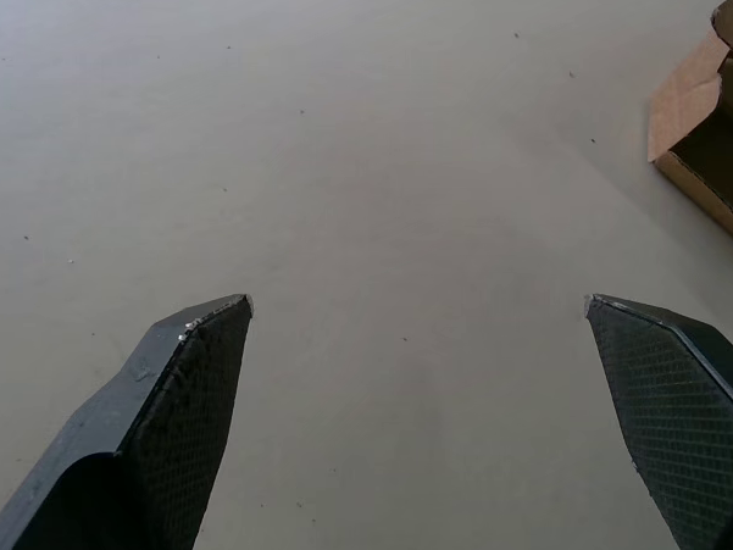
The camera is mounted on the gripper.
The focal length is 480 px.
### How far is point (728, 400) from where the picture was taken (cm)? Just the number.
6.1

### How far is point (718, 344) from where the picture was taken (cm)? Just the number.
7.0

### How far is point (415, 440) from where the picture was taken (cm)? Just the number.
11.6

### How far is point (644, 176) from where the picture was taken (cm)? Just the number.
18.9

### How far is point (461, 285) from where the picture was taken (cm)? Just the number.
14.9

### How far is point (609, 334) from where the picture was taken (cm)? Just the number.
9.2

